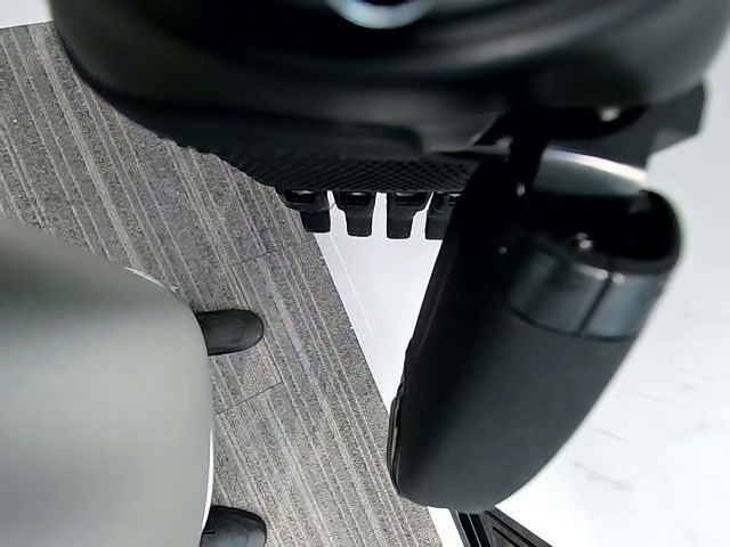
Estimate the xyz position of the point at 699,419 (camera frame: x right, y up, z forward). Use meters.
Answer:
(0.150, -0.061, 0.161)

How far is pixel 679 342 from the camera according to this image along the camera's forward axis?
0.513 feet

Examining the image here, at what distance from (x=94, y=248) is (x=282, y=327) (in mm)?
301

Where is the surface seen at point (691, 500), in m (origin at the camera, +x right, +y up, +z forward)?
(0.165, -0.112, 0.180)

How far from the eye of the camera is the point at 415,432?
0.222 feet

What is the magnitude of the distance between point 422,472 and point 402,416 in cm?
1.3

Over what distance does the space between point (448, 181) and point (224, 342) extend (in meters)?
0.549

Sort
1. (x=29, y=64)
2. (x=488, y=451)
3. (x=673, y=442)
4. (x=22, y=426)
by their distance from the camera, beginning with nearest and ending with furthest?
(x=488, y=451)
(x=22, y=426)
(x=673, y=442)
(x=29, y=64)

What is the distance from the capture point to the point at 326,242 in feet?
1.899

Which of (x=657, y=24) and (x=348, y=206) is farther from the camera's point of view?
(x=348, y=206)

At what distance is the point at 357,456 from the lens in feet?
2.036

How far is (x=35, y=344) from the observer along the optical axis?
129 mm

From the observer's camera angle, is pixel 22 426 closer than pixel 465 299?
No

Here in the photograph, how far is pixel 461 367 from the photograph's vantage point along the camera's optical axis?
54 millimetres

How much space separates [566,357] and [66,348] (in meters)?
0.183

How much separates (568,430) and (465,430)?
0.019 metres

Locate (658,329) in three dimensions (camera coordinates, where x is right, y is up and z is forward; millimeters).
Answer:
(131, -18, 162)

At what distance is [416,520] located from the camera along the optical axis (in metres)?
0.653

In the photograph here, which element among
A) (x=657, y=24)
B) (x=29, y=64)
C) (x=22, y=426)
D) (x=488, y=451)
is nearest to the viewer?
(x=657, y=24)

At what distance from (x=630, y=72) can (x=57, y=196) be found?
2.294 ft

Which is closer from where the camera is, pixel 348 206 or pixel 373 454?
pixel 348 206

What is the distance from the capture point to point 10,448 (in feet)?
0.312

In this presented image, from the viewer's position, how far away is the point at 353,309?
23.25 inches
